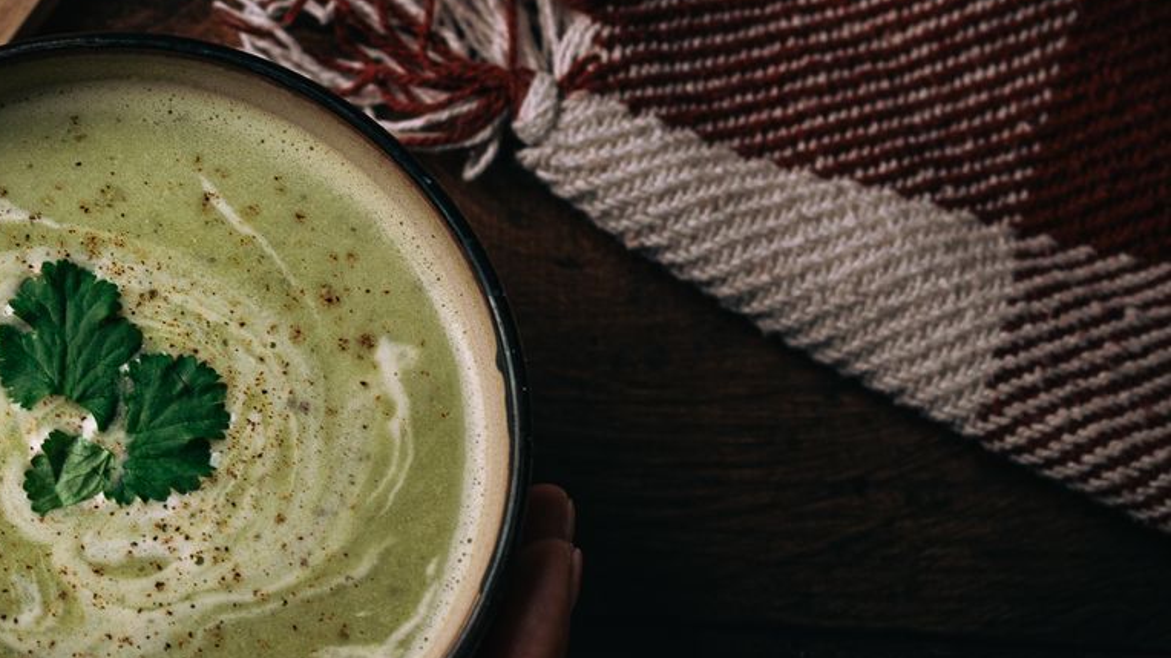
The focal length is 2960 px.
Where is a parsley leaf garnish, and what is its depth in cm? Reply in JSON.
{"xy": [108, 391], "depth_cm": 54.3}
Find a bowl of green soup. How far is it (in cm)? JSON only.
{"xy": [108, 439], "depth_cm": 54.2}
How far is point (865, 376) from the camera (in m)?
0.643
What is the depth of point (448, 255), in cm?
55.4
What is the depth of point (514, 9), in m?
0.649
